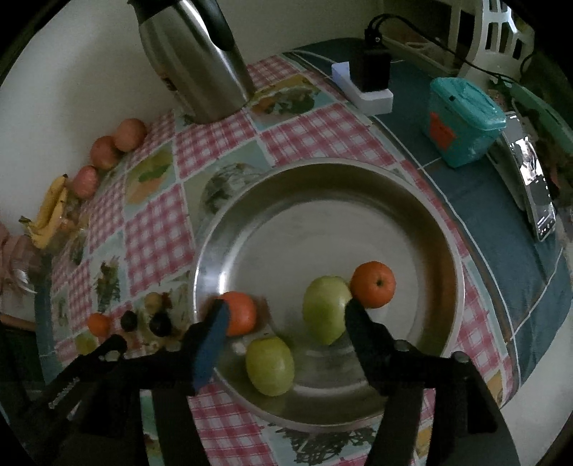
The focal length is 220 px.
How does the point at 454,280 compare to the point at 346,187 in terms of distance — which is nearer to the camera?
the point at 454,280

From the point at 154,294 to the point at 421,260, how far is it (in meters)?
0.277

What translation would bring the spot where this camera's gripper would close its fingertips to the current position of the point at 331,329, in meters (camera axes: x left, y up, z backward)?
(-0.033, -0.024, -0.021)

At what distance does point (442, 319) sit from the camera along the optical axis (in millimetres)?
139

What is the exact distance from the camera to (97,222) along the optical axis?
31.2 cm

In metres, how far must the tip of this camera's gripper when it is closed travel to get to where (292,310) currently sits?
0.068

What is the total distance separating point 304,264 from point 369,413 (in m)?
0.145

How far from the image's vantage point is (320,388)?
163mm

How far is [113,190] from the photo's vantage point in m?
0.324

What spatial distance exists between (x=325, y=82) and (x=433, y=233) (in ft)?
0.932

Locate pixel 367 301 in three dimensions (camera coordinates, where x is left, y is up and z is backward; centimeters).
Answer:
(-6.3, -4.3, -15.8)

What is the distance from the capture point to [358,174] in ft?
0.618

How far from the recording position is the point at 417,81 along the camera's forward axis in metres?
0.248

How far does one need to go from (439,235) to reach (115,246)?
42.3 centimetres

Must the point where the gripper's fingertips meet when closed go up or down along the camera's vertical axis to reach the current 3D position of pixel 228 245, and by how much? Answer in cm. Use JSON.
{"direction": "up", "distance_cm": 3.7}

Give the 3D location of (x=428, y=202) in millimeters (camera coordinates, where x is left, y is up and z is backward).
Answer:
(-124, 37, -158)

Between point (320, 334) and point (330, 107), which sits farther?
point (330, 107)

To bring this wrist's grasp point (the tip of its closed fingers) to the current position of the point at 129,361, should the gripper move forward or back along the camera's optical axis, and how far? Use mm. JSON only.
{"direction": "back", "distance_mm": 68}

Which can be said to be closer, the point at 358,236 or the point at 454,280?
the point at 454,280

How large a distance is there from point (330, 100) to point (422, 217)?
21.3 centimetres

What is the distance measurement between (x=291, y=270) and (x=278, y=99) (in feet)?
0.857

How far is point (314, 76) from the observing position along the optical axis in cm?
28.8

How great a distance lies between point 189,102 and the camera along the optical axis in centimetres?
26.4

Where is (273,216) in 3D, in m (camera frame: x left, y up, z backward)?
(0.012, 0.030, -0.220)

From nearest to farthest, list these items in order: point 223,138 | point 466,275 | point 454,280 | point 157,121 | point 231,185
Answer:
point 454,280 → point 466,275 → point 231,185 → point 223,138 → point 157,121

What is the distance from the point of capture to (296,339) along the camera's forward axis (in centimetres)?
18.4

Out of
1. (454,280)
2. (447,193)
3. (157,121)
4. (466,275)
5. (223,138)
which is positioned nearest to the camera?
(454,280)
